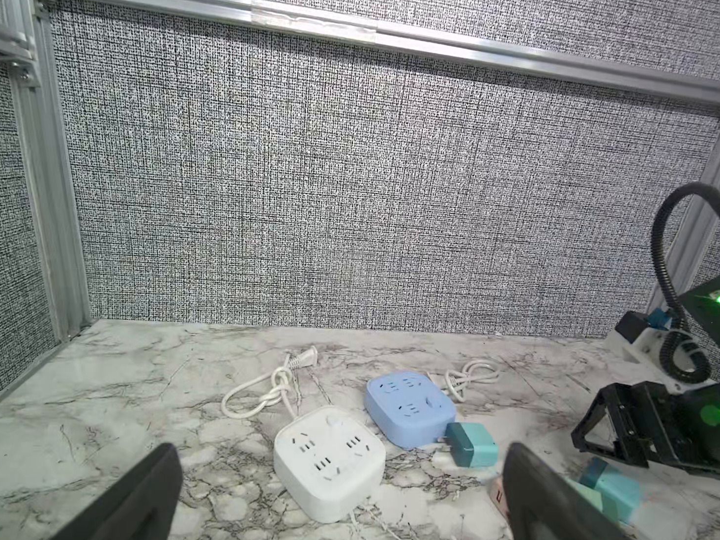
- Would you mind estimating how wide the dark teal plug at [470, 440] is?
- The true width of the dark teal plug at [470, 440] is 5.1 cm.
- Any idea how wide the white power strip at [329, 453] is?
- The true width of the white power strip at [329, 453] is 9.8 cm.
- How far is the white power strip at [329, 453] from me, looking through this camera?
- The camera sees the white power strip at [329, 453] at a depth of 33.3 cm.
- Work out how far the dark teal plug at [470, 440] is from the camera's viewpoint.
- The range from the camera to the dark teal plug at [470, 440] is 37.1 cm.
